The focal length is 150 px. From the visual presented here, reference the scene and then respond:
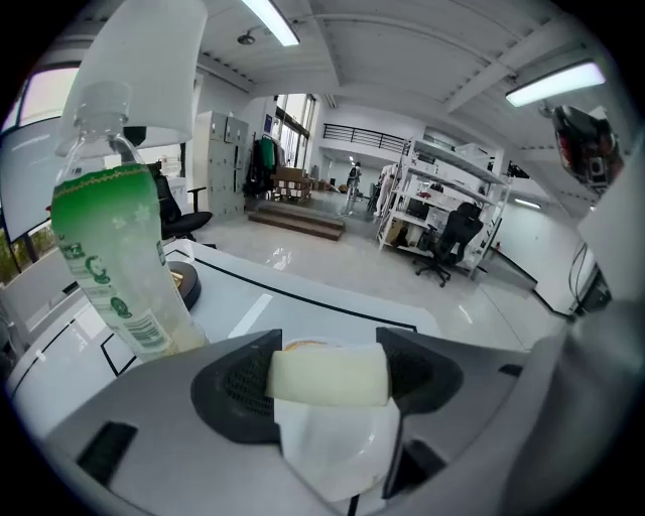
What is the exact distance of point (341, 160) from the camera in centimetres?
504.1

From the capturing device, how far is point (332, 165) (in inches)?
204.66

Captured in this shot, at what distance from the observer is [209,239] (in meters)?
1.92

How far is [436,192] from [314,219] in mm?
2288

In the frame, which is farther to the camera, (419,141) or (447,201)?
(447,201)

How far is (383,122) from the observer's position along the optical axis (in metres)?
3.81

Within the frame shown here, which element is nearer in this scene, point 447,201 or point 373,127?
point 447,201

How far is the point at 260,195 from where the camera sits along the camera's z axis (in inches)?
136.49

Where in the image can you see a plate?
(347,455)

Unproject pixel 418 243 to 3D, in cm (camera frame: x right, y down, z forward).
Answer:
(167.6, -24.2, 241.5)

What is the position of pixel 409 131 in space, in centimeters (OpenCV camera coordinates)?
(279.5, -411.3, 368.2)

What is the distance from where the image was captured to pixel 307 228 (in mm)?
2686

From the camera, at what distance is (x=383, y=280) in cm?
180.0

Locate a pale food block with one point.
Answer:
(328, 373)

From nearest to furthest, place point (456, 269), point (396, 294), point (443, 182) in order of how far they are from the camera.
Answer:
point (396, 294), point (443, 182), point (456, 269)

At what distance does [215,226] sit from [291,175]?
2101mm

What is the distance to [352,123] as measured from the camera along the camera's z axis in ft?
13.25

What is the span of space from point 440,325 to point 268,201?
12.635 feet

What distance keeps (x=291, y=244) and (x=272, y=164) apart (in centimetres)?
238.2
